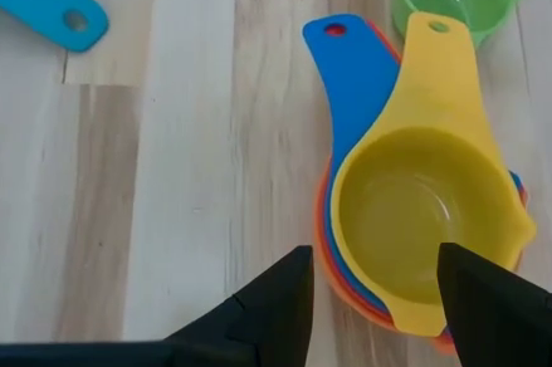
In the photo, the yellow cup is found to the right of the gripper.
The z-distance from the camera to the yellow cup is 6.7in.
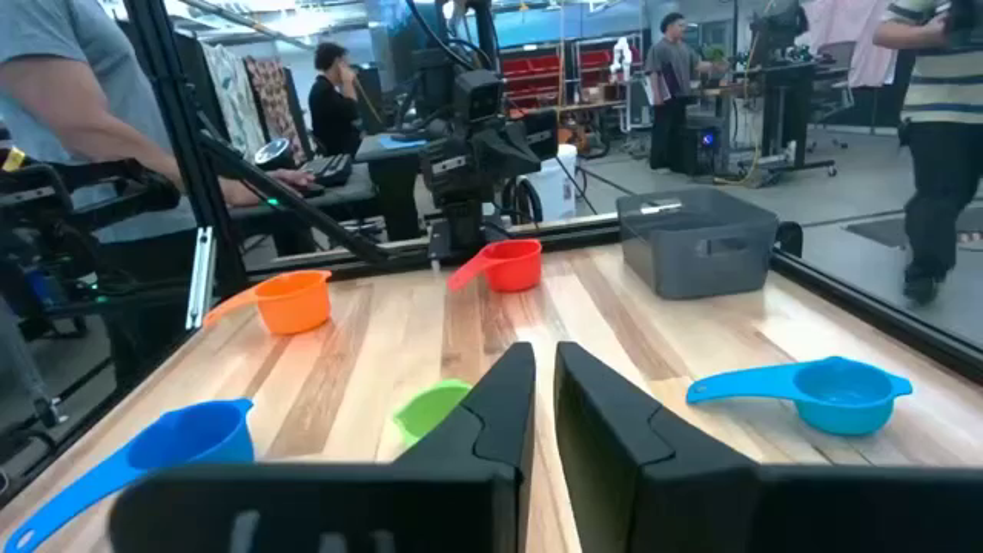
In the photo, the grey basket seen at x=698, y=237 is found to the right of the gripper.
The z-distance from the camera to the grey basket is 19.6in.
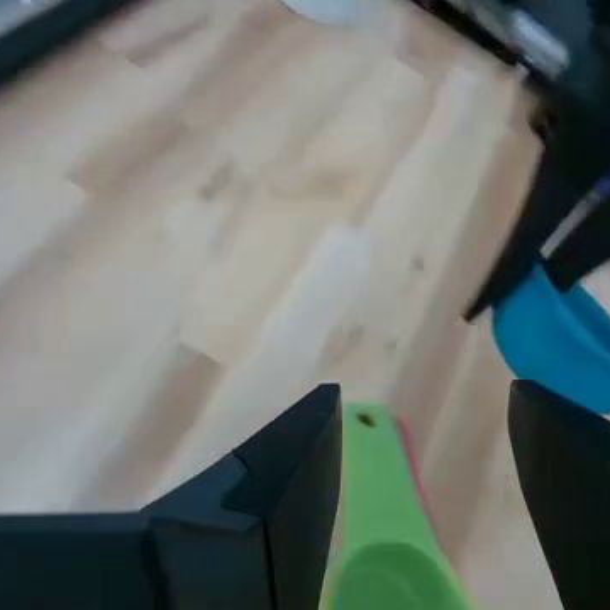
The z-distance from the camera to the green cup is 10.1in.
